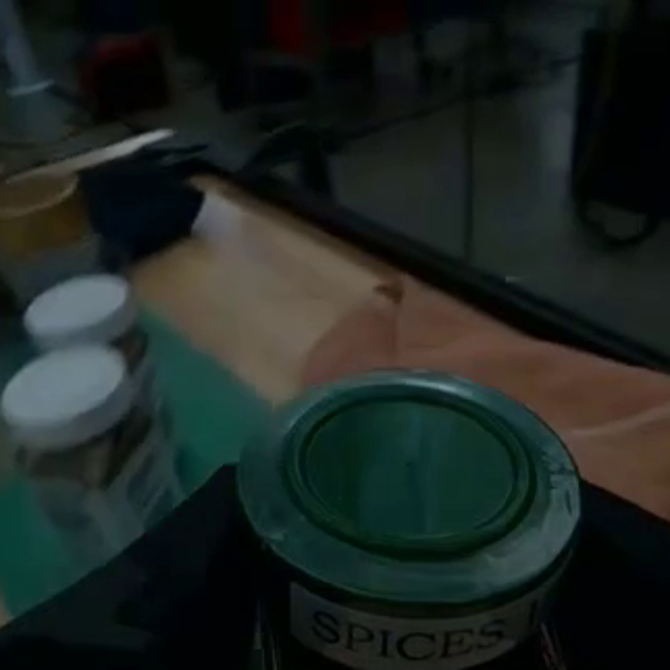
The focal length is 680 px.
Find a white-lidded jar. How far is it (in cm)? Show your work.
Pixel: (92, 450)
Opposite edges: (27, 482), (152, 419)
Size in pixels = √((152 - 27)² + (482 - 419)²) = 140 px
Real size ≈ 5.1 cm
Depth = focal length · real size / size in pixels = 680 · 5.1 / 140 = 24.8 cm
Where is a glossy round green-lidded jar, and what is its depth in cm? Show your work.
Pixel: (410, 479)
Opposite edges: (273, 555), (579, 482)
Size in pixels = √((579 - 273)² + (555 - 482)²) = 315 px
Real size ≈ 3.9 cm
Depth = focal length · real size / size in pixels = 680 · 3.9 / 315 = 8.4 cm
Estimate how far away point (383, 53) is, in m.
3.478
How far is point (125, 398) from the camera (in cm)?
25.1
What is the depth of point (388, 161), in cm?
291.0
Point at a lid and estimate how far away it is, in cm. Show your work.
Pixel: (69, 396)
Opposite edges: (9, 425), (123, 369)
Size in pixels = √((123 - 9)² + (425 - 369)²) = 127 px
Real size ≈ 4.3 cm
Depth = focal length · real size / size in pixels = 680 · 4.3 / 127 = 23.0 cm
